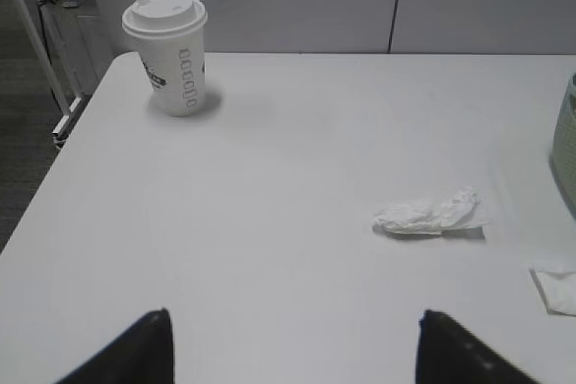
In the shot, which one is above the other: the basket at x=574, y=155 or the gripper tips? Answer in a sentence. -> In the shot, the basket at x=574, y=155 is above the gripper tips.
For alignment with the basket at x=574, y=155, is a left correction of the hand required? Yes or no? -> no
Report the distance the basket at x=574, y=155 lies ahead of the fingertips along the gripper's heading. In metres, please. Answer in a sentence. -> Counting only the direction the gripper points, the basket at x=574, y=155 is ahead of the jaw tips by 0.323 m.
